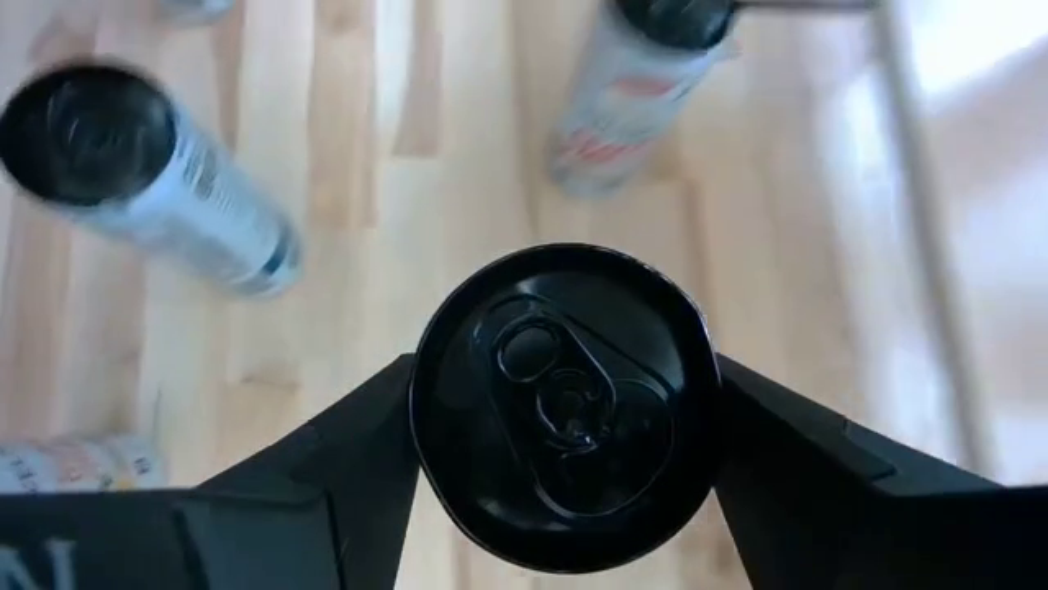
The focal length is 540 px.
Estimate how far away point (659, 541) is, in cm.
8.6
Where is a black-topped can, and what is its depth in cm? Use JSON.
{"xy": [107, 153], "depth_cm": 17.7}
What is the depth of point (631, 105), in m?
0.24
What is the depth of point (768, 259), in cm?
36.3
